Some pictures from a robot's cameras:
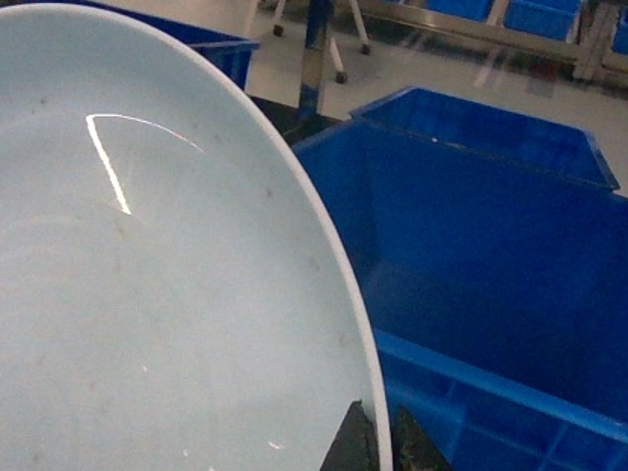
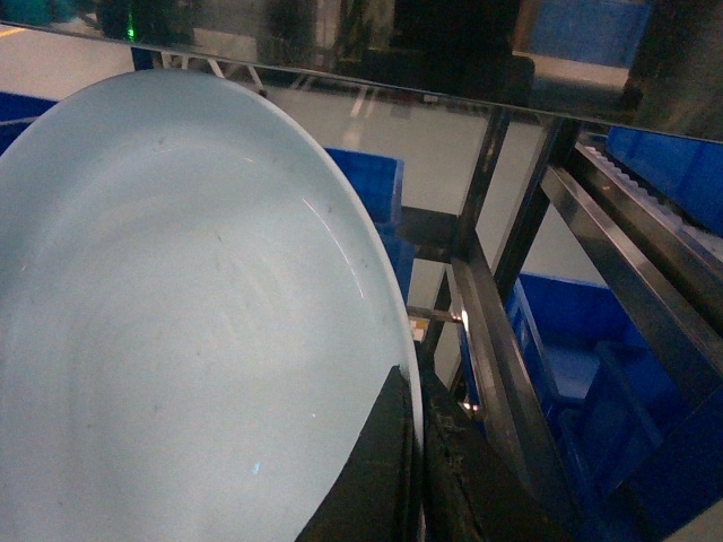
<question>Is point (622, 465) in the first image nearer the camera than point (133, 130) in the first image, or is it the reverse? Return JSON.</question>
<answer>{"value": "point (133, 130) in the first image"}</answer>
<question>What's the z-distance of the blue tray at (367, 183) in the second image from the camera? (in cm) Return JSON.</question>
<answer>{"value_cm": 99.1}</answer>
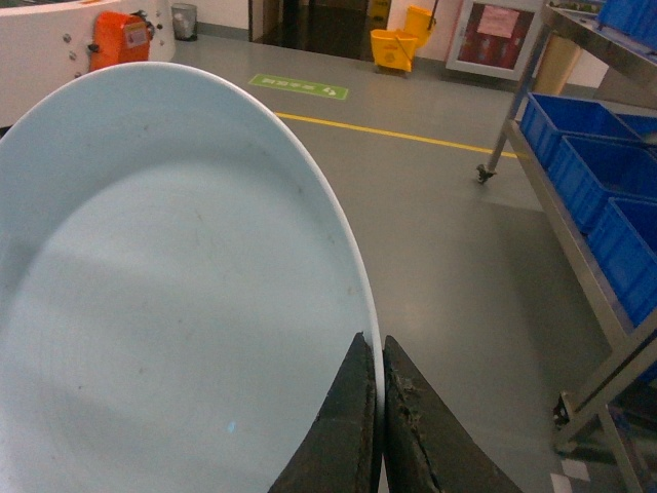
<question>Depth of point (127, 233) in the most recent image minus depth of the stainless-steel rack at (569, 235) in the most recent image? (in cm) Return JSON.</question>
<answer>{"value_cm": -120.6}</answer>
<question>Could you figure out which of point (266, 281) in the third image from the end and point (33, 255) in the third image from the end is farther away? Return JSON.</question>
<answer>{"value": "point (33, 255) in the third image from the end"}</answer>
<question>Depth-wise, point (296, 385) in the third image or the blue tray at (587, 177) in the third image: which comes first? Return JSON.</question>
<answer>{"value": "point (296, 385) in the third image"}</answer>
